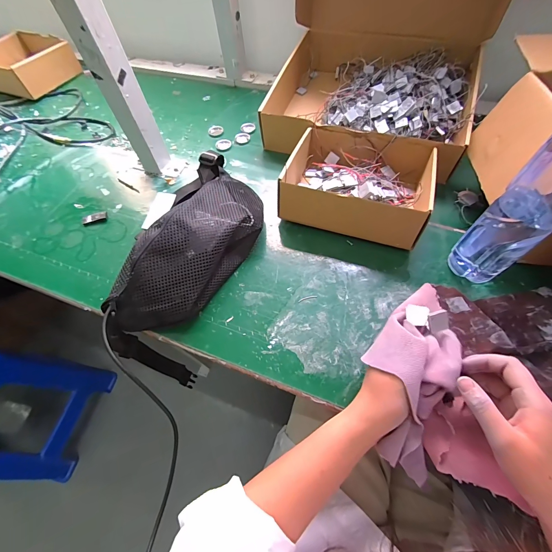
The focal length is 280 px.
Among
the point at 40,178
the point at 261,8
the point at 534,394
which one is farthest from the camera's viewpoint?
the point at 261,8

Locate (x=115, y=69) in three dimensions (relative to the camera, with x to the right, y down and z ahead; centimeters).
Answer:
(-22.2, -28.6, 39.3)

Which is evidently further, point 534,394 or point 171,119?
point 171,119

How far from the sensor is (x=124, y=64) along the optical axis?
1.324ft

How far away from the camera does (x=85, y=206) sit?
508 mm

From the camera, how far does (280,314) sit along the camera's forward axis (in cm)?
37.9

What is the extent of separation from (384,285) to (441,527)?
328 mm

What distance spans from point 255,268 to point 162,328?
0.15m

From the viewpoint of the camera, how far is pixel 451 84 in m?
0.52

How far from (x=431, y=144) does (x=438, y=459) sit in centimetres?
42.8

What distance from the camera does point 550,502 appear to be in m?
0.21

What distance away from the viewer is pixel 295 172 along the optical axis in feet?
1.53

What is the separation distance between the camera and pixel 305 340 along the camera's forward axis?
1.181ft

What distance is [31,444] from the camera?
1.17 meters

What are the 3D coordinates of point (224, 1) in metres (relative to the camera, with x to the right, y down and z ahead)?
(-0.104, -0.551, 0.571)

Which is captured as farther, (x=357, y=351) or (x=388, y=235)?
(x=388, y=235)

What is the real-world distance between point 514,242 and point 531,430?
0.19 meters

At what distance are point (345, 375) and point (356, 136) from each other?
0.38m

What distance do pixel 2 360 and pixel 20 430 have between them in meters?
0.61

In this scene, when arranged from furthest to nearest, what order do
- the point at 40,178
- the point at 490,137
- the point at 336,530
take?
the point at 40,178 > the point at 490,137 > the point at 336,530

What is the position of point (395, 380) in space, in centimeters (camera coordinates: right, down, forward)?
(10.8, 9.5, 25.8)

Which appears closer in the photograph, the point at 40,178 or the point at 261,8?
the point at 40,178

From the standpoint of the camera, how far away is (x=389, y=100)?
1.715ft
